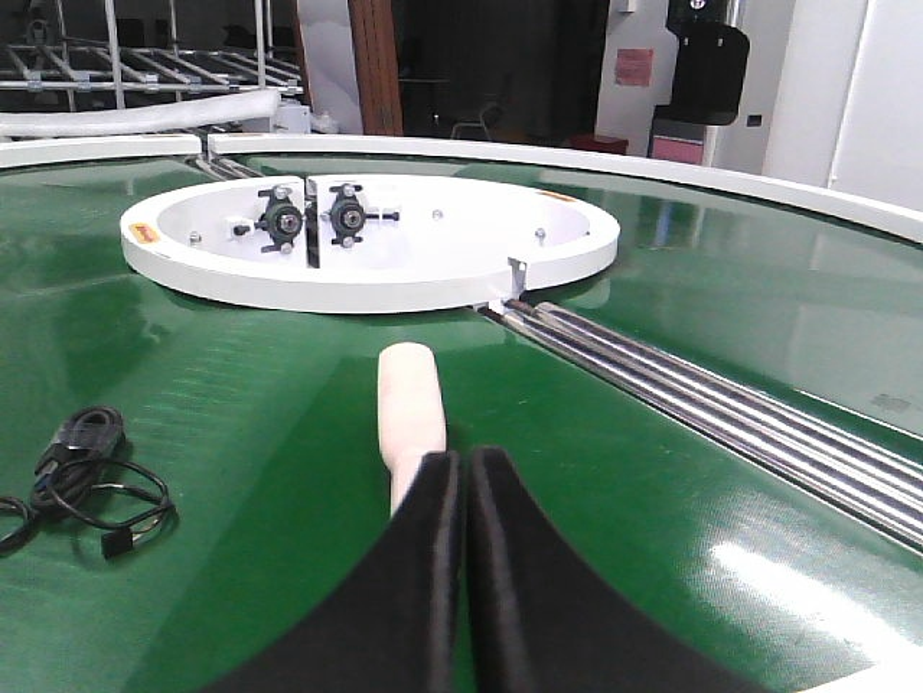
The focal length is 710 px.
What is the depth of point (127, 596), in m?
0.343
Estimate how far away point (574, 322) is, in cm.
71.5
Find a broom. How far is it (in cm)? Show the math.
Location: (411, 412)
Edge pixels: (378, 428), (446, 428)
Apparent size = 446 - 378 = 68 px
Real size ≈ 3.8 cm
Depth = focal length * real size / apparent size = 710 * 3.8 / 68 = 39.7 cm
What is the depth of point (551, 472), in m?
0.460
